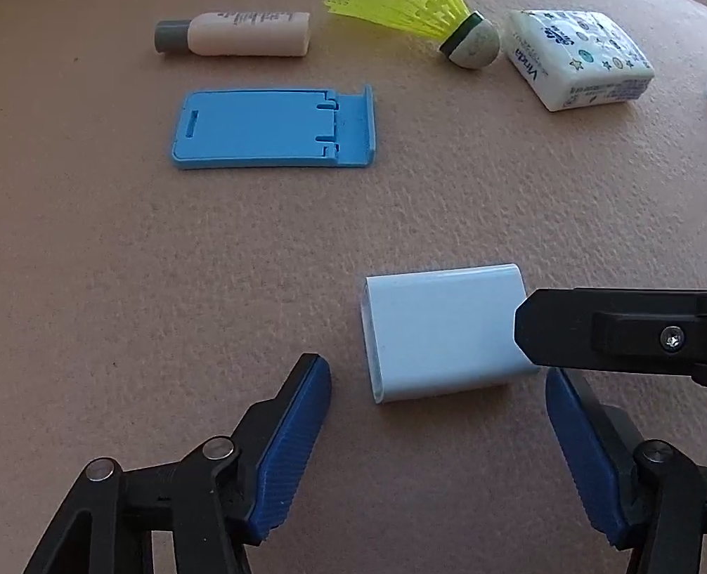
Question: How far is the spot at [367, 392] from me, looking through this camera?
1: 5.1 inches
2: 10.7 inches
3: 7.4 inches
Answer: 1

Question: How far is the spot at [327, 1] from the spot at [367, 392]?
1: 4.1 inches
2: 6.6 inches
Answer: 2

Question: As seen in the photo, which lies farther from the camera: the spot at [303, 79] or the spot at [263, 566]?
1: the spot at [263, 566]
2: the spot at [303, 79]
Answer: 2

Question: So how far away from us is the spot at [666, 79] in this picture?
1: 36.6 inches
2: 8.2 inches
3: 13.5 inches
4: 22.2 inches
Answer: 2

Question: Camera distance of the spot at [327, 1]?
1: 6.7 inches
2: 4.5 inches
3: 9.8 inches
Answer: 1

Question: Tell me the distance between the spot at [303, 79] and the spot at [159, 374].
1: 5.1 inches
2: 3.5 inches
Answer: 1

